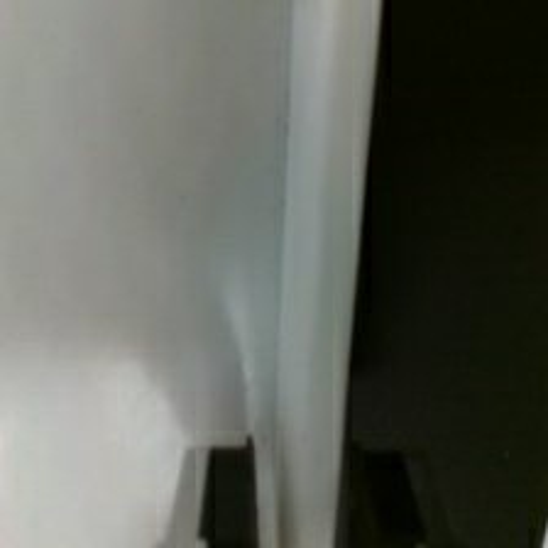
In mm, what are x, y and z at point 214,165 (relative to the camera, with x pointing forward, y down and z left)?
(68, -10, 11)

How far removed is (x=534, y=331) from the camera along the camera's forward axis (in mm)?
104

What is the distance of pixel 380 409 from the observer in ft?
0.274

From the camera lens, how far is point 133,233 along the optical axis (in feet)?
0.223

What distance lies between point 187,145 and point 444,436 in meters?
0.072

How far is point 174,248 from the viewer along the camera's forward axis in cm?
7.0

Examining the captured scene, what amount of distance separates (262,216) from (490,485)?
8.6cm

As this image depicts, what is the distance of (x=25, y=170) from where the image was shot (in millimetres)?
63

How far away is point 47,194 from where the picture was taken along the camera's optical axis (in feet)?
0.211

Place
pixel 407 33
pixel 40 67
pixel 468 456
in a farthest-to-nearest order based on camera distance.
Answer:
1. pixel 468 456
2. pixel 407 33
3. pixel 40 67

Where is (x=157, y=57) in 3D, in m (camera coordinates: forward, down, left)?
(0.063, -0.019, 0.019)

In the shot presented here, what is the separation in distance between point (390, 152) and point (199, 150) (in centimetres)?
4.0

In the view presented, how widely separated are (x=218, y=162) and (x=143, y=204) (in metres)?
0.014

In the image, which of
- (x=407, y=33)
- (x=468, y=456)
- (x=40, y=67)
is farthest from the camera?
(x=468, y=456)

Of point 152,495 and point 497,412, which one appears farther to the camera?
point 497,412

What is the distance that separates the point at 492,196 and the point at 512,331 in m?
0.024

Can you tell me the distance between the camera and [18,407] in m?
0.071

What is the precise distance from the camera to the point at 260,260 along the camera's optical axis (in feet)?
0.240

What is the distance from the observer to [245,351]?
76mm

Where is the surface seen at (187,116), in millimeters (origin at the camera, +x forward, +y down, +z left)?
(66, -15, 15)

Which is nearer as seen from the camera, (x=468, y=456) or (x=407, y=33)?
(x=407, y=33)

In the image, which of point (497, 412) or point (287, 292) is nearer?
point (287, 292)

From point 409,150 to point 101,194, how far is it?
6.4 cm
